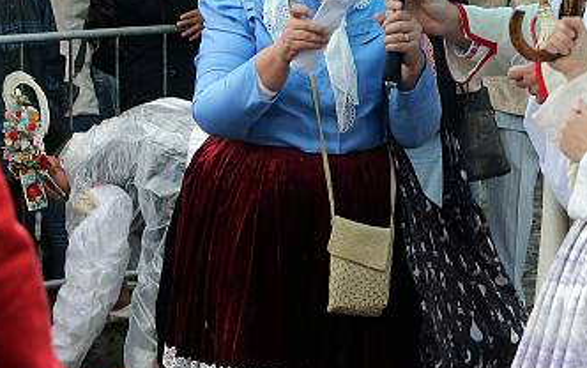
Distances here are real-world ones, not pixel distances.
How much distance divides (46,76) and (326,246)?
2.88 meters

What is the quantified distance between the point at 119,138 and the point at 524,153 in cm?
173

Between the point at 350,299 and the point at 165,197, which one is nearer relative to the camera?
the point at 350,299

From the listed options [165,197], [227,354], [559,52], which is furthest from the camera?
[165,197]

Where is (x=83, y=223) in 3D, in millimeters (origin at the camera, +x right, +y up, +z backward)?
(-715, -136, -7481)

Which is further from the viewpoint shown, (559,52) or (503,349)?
(503,349)

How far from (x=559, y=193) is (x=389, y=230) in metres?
0.49

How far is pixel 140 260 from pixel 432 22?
8.01 feet

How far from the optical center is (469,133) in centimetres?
744

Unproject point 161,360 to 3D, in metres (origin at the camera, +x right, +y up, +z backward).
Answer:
(-0.33, -0.44, -5.46)

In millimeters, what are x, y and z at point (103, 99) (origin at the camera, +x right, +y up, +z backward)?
(-705, 312, -8129)

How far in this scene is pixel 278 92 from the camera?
17.1ft

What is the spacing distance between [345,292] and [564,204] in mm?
579

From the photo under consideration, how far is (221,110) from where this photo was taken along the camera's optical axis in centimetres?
521

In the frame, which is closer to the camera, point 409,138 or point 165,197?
point 409,138

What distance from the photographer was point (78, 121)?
824cm

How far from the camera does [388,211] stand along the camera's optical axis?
17.3 feet

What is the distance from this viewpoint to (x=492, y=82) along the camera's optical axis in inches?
333

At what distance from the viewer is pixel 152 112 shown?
755 cm

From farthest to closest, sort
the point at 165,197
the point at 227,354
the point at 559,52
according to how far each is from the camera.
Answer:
the point at 165,197 → the point at 227,354 → the point at 559,52

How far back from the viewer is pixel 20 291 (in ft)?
8.44

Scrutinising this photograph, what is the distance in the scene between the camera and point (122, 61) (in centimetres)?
806

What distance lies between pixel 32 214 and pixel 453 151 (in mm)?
2886
